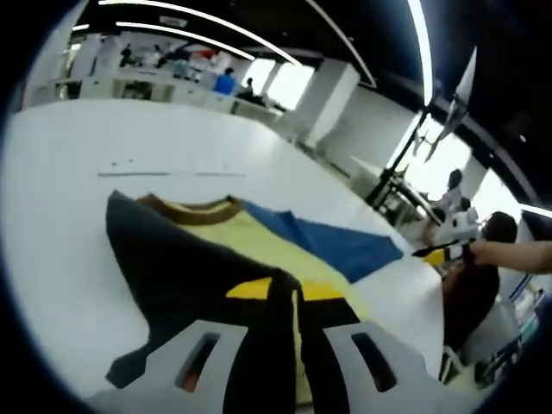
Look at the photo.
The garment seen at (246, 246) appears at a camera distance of 21 cm.
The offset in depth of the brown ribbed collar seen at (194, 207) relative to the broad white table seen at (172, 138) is -15 cm.
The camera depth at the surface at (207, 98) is 176 cm.
